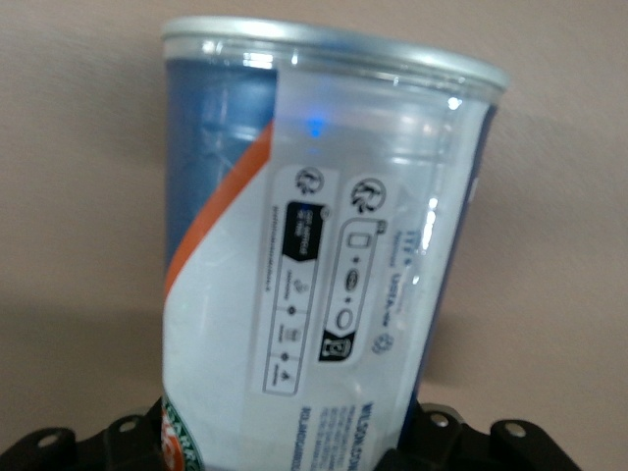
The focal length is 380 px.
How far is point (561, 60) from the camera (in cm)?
11.5
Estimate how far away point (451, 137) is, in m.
0.079
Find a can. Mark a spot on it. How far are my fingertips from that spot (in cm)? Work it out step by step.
Where the fingertips would meet: at (291, 375), depth ≈ 16.4 cm
Can: at (326, 146), depth ≈ 7.0 cm
Ahead = object depth − fingertip depth = 7.0 − 16.4 = -9.4 cm
Right of the fingertips ≈ 1.3 cm
Down from the fingertips ≈ -7.6 cm
Straight-line distance = √(ahead² + right² + down²) = √((-9.4)² + 1.3² + (-7.6)²) = 12.2 cm
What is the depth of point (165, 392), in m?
0.097
